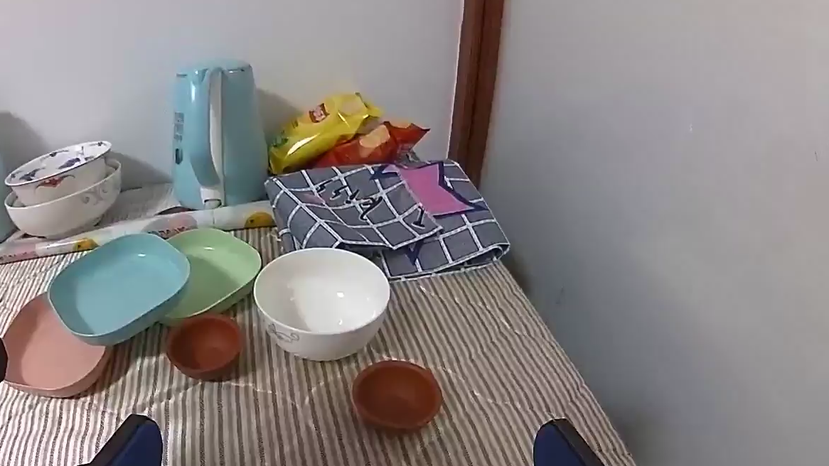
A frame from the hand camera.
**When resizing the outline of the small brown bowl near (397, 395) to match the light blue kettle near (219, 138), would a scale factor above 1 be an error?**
No.

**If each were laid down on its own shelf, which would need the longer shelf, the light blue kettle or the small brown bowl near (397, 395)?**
The light blue kettle.

